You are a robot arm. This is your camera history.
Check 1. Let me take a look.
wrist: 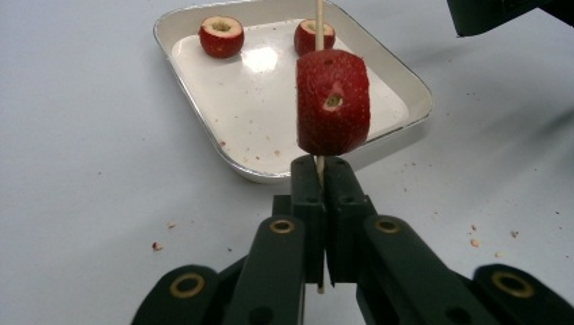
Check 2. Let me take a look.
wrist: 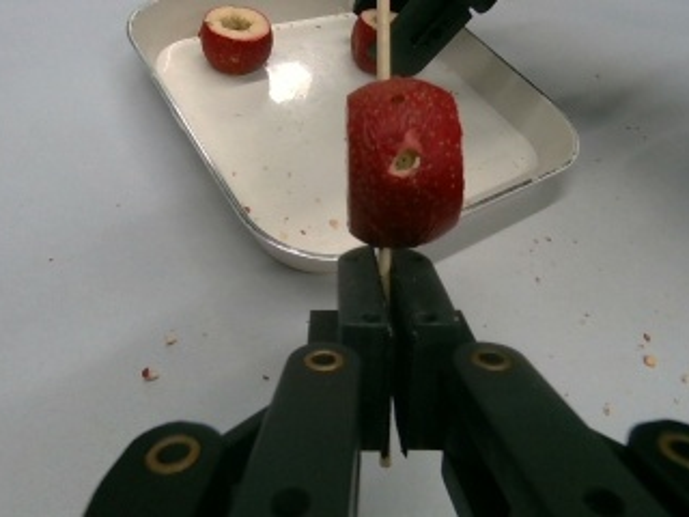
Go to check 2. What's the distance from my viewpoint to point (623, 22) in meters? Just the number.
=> 0.317
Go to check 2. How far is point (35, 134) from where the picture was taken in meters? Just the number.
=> 0.163
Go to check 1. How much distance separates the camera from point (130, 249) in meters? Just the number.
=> 0.124
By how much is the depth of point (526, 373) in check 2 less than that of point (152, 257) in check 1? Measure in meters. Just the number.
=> 0.059
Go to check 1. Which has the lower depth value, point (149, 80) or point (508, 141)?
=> point (149, 80)
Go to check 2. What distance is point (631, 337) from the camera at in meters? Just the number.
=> 0.165
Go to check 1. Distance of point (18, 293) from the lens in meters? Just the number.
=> 0.109
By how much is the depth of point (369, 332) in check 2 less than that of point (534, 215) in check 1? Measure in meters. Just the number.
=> 0.099
